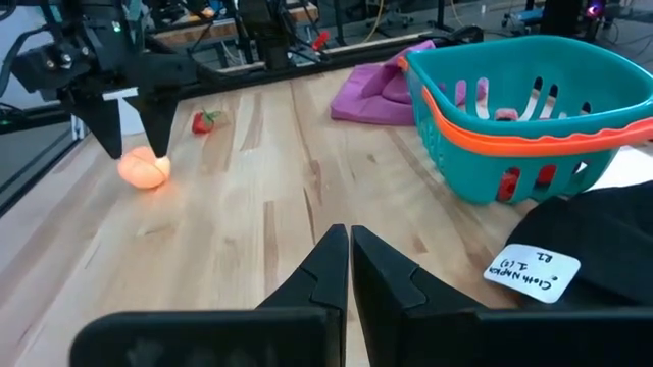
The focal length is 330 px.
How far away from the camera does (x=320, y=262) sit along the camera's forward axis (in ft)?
0.26

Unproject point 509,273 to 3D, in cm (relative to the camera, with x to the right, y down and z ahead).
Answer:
(12.3, 6.1, 22.1)

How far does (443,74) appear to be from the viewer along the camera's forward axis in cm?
41.3

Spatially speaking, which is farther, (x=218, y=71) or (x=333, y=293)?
(x=218, y=71)

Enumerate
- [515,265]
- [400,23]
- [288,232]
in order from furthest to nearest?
1. [400,23]
2. [288,232]
3. [515,265]

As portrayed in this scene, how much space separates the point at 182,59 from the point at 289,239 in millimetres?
206

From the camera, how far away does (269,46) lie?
0.67m

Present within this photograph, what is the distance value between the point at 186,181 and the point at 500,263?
345 mm

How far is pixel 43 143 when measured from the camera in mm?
586

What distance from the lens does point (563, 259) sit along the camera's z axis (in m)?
0.21

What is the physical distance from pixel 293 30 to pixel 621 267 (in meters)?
0.63

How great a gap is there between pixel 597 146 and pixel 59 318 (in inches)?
16.21

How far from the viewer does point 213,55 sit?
1.68 meters

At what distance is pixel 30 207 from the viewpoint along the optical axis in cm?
40.5

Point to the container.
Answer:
(531,117)

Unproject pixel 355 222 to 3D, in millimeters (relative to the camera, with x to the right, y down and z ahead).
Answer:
(28, 37, 303)

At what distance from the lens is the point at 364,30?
4.35m

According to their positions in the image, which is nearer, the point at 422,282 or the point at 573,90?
the point at 422,282
